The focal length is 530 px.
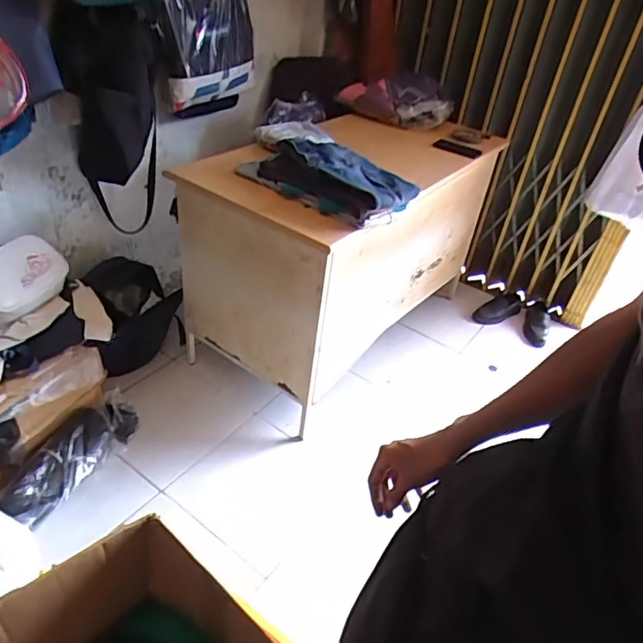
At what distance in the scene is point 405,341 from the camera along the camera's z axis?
2.019 metres

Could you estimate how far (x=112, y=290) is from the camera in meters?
1.594

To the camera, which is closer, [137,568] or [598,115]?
[137,568]

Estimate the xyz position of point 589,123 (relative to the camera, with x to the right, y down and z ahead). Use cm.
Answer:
(96.8, -71.4, 190.7)

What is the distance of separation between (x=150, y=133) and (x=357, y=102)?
0.839 m

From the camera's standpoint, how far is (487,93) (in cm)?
205.6

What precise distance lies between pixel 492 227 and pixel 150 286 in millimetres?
1456

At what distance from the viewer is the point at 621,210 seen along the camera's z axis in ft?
6.366

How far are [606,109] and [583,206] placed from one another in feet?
1.196

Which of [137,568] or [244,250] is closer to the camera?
[137,568]

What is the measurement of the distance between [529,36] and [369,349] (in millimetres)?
1317

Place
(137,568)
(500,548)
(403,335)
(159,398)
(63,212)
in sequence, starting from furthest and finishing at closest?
(403,335), (159,398), (63,212), (137,568), (500,548)

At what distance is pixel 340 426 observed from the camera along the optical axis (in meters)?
1.807

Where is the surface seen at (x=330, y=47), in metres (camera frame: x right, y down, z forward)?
(0.033, -1.065, 2.056)

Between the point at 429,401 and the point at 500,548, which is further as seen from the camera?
the point at 429,401

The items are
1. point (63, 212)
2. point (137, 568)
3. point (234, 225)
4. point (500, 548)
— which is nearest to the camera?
point (500, 548)

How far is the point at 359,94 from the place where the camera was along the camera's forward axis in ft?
6.588

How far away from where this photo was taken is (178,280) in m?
2.060

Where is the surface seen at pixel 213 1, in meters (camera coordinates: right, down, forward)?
(-0.326, -0.969, 1.599)

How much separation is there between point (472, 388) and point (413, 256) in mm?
607

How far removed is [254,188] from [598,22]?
140.6 cm

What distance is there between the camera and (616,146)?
6.296 feet

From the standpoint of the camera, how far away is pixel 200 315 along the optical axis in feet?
5.364
